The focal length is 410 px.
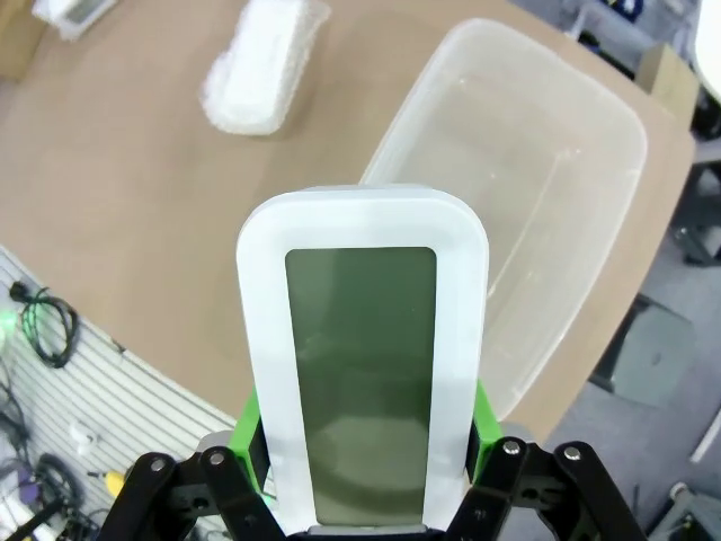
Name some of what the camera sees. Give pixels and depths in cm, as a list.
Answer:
- unwrapped clock [361, 372]: 10.9 cm

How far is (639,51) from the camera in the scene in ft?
3.470

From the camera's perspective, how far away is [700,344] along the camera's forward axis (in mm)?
1289

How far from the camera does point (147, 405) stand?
2.083 feet

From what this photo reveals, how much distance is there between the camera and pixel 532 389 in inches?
17.21

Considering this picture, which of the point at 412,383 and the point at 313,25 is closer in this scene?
the point at 412,383

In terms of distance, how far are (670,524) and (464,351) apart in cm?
216.2

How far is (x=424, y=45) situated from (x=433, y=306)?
15.57 inches

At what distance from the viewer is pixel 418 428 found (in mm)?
113

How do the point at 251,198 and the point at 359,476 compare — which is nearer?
the point at 359,476

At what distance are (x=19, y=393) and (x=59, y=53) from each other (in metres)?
0.726

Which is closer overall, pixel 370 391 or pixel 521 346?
pixel 370 391

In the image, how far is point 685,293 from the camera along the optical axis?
1.269 metres

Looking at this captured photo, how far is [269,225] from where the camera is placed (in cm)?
9.7

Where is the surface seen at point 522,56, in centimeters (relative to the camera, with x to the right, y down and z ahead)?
(14.2, -19.6, 30.6)

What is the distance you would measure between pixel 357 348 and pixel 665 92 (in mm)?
1438

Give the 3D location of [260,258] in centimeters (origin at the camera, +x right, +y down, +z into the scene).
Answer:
(-2.5, -0.5, 10.0)

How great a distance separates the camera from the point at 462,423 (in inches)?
4.43
